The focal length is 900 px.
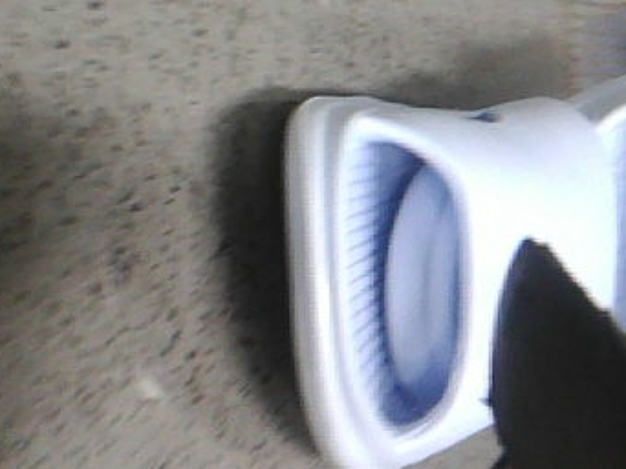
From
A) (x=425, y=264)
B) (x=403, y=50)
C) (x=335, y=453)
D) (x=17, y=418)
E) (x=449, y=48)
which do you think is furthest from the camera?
(x=449, y=48)

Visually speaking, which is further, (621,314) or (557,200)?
(621,314)

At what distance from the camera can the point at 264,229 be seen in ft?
0.73

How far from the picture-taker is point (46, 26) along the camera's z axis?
0.529 ft

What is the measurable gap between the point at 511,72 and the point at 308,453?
21.1 centimetres

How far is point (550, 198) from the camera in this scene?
9.59 inches

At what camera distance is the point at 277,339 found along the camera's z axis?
0.749ft

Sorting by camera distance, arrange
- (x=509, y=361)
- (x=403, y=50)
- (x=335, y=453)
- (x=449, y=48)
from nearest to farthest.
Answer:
1. (x=509, y=361)
2. (x=335, y=453)
3. (x=403, y=50)
4. (x=449, y=48)

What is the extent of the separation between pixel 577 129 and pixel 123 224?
148 mm

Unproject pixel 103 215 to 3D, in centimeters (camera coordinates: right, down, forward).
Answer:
(-4.1, -0.4, 17.6)

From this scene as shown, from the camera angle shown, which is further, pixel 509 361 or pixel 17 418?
pixel 17 418

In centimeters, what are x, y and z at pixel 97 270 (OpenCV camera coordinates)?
(-4.2, 0.7, 17.5)

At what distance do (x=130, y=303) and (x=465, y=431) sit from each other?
0.10 meters

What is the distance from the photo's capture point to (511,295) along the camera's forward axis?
4.43 inches

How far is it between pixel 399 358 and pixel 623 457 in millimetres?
149

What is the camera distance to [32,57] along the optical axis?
15.9 cm

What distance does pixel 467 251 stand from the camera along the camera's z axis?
0.728 ft

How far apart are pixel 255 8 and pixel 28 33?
0.07m

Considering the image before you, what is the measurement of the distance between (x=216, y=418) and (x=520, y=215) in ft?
0.30

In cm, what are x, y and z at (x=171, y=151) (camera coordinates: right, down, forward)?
(-3.1, -1.8, 19.2)

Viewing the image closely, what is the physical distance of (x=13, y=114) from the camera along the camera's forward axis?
156mm

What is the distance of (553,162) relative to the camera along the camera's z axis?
250mm

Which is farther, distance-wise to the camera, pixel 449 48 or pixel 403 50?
pixel 449 48
